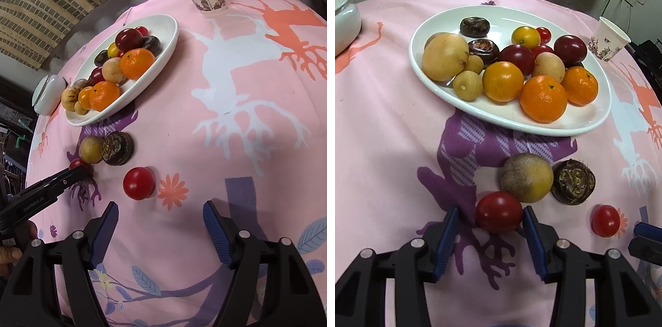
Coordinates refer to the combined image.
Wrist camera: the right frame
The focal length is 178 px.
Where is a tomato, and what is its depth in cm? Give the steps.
Position in the image: (499, 211)
Edge pixels: (475, 212), (522, 212)
Size in pixels = 522 - 475 = 47 px
Actual size ≈ 3.2 cm
Distance from the camera = focal length × actual size / size in pixels = 178 × 3.2 / 47 = 12.1 cm
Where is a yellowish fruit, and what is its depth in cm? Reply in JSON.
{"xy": [526, 177], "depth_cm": 12.3}
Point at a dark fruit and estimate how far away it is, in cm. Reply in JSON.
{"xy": [573, 182], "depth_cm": 13.7}
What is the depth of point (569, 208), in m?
0.15
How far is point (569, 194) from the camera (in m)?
0.14
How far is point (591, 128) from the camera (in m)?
0.14
